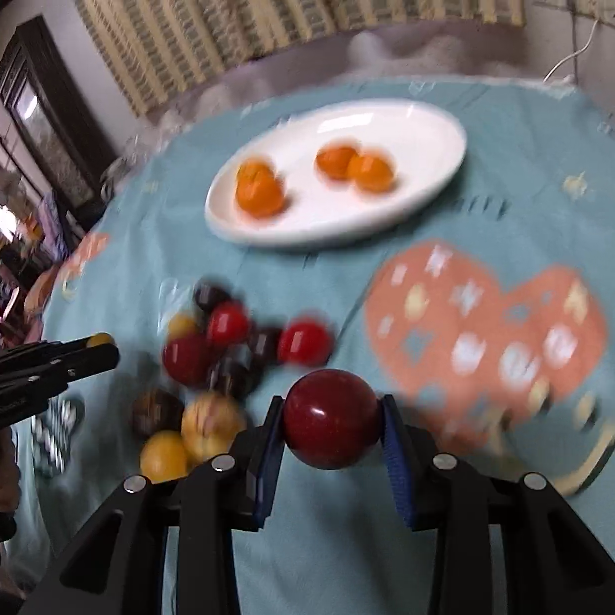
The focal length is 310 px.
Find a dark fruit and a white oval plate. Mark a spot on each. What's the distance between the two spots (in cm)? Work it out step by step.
Dark fruit: at (332, 410), depth: about 9.9 cm
White oval plate: at (424, 138), depth: about 25.4 cm
Gap across the image: about 23.1 cm
Depth gap = 25.4 - 9.9 = 15.5 cm
Distance = sqrt(gap across the image^2 + depth gap^2) = sqrt(23.1^2 + 15.5^2) = 27.8 cm
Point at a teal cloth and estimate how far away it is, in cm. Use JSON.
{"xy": [335, 572], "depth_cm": 11.3}
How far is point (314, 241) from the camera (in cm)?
20.7
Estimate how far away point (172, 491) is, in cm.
6.5
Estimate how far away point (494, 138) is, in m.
0.236
